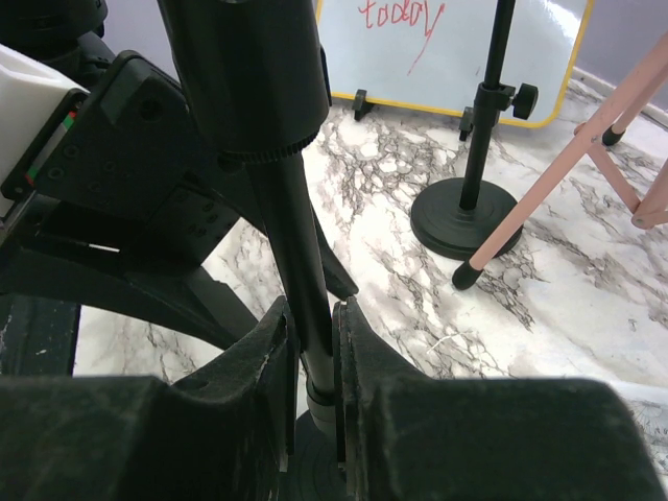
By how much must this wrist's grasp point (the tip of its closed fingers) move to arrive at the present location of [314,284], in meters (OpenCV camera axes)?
(0.000, -0.011, -0.042)

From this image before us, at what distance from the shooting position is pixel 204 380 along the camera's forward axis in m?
0.08

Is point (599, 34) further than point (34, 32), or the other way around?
point (599, 34)

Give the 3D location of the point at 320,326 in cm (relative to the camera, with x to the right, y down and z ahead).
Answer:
(-0.5, 2.1, 12.0)

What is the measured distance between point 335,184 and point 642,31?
467mm

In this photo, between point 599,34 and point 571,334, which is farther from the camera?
point 599,34

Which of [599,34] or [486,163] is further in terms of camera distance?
[599,34]

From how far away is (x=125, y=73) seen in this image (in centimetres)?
13.0

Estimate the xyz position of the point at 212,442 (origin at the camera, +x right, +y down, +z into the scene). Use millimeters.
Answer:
(-15, 23, 49)

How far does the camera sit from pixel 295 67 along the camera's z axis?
0.07 metres

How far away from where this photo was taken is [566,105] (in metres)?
0.56

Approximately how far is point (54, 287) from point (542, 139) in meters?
0.54

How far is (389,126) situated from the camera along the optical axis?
565mm

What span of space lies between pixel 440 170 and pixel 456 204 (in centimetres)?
8.6

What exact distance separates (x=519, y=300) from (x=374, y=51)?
39.1 centimetres

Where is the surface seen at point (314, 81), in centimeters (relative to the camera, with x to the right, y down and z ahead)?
(-0.4, -3.0, 7.0)

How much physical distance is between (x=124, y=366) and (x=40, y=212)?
237 millimetres

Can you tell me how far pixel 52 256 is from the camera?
14.6 centimetres

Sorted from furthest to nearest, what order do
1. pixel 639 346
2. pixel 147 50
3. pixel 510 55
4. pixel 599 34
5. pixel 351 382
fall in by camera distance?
pixel 147 50
pixel 599 34
pixel 510 55
pixel 639 346
pixel 351 382

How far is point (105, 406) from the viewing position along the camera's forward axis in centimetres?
3.3

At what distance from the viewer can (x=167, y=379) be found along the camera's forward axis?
13.20 inches

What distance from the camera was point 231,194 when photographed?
0.524 ft

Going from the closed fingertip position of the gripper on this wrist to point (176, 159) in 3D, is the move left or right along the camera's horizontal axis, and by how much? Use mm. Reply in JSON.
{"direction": "left", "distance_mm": 53}

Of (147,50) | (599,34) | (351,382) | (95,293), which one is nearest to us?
(351,382)

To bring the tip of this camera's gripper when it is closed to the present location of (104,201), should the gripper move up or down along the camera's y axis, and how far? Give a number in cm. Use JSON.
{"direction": "up", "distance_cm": 3.9}

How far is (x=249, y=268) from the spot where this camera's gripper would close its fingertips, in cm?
27.3

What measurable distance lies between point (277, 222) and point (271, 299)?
0.981ft
